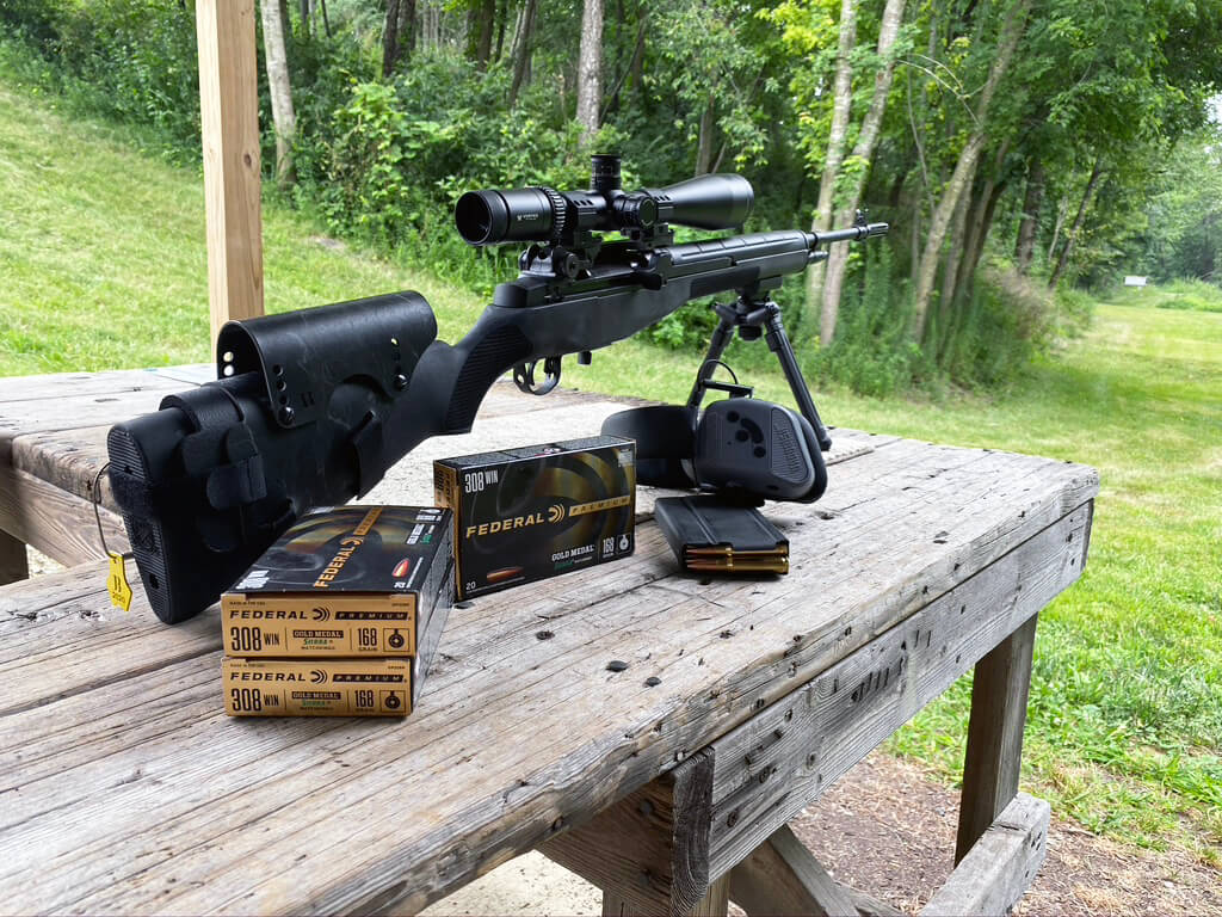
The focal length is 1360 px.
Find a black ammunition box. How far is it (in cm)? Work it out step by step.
Location: (538, 510)
Endpoints: (455, 531), (635, 482)
Size in the image = √((635 - 455)² + (531 - 482)²) = 187 px
Real size ≈ 14.1 cm
Distance from the camera = focal length × real size / size in the image = 1360 × 14.1 / 187 = 102.5 cm
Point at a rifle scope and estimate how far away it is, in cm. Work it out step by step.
Location: (602, 207)
Endpoints: (455, 219), (753, 197)
Size in the image = √((753 - 455)² + (219 - 197)²) = 299 px
Real size ≈ 26.0 cm
Distance from the camera = focal length × real size / size in the image = 1360 × 26.0 / 299 = 118.3 cm
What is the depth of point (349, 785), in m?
0.774
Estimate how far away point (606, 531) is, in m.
1.086
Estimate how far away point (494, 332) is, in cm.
117.1
